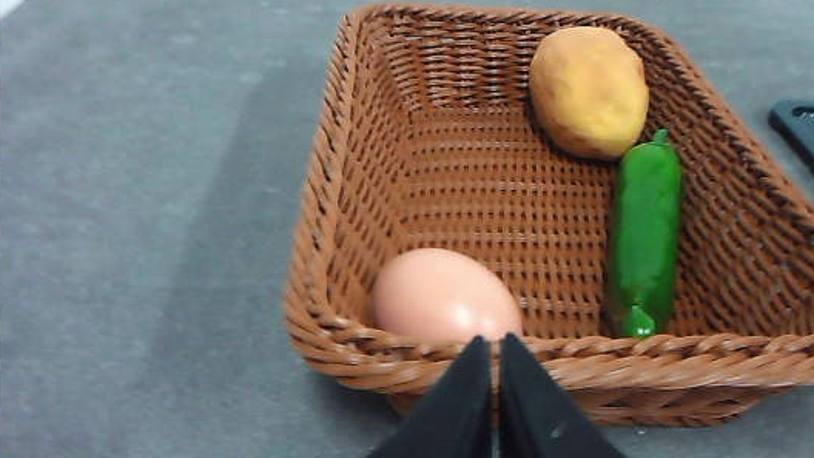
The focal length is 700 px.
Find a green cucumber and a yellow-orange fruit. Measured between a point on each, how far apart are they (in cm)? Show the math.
Green cucumber: pixel (645, 233), depth ≈ 29.6 cm
Yellow-orange fruit: pixel (588, 93), depth ≈ 36.4 cm
Offset across the image ≈ 7.0 cm
Depth offset = 36.4 - 29.6 = 6.8 cm
Straight-line distance = √(offset across the image² + depth offset²) = √(7.0² + 6.8²) = 9.8 cm
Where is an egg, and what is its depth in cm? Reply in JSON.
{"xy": [441, 295], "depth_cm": 23.5}
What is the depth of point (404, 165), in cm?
37.2
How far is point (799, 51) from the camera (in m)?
0.607
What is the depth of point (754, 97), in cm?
51.4
